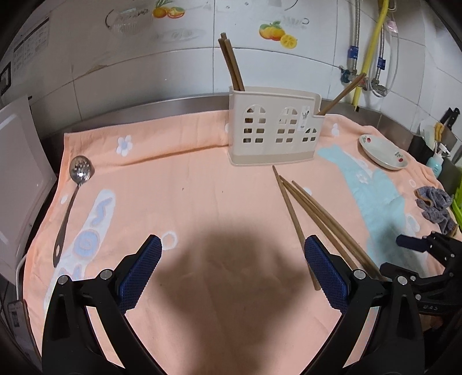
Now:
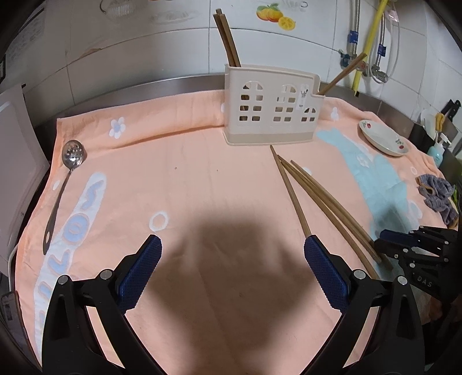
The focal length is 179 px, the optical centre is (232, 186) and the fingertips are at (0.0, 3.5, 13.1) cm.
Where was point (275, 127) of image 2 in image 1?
[277, 148]
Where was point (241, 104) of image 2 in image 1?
[245, 127]
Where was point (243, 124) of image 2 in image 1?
[247, 146]
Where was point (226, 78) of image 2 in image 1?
[230, 98]
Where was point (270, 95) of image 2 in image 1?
[272, 118]
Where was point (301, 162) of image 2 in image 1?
[302, 182]
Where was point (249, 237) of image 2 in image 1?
[252, 256]
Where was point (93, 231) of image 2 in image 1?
[104, 247]
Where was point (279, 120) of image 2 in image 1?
[281, 141]
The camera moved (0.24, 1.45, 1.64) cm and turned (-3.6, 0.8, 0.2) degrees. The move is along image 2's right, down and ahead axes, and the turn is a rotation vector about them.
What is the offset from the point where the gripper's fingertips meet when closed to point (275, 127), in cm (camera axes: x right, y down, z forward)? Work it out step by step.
Match in image 1: (277, 148)
Lens distortion: small
Without the rotation = (277, 148) rotated by (3.6, -0.8, -0.2) degrees = (275, 136)
Disparity in y = 136 - 127 = 9 px, too small to triangulate
Depth ≈ 30.9 cm
Right of the camera ≈ 7.9 cm
Down from the camera ≈ -10.7 cm
Offset = (right, down, depth) - fingertips = (7.9, -10.7, 30.9) - (0.0, 3.5, 13.1) = (7.9, -14.2, 17.8) cm
Between the fingers? no
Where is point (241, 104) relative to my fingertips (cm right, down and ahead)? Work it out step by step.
Match in image 1: (245, 127)
Lens distortion: too large to triangulate
Depth ≈ 26.9 cm
Right of the camera ≈ 1.4 cm
Down from the camera ≈ -13.3 cm
Offset = (right, down, depth) - fingertips = (1.4, -13.3, 26.9) - (0.0, 3.5, 13.1) = (1.4, -16.8, 13.8) cm
Between the fingers? no
